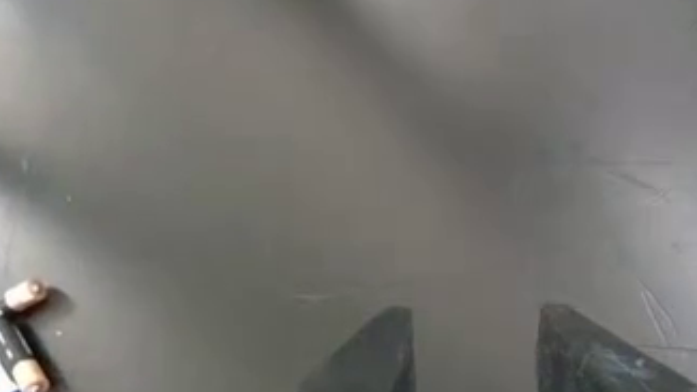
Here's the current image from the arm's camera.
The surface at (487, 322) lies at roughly 21 centimeters from the camera.
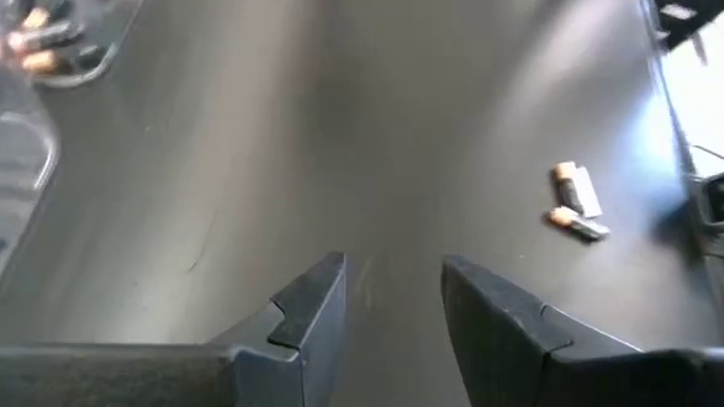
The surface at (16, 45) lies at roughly 25 centimeters from the camera.
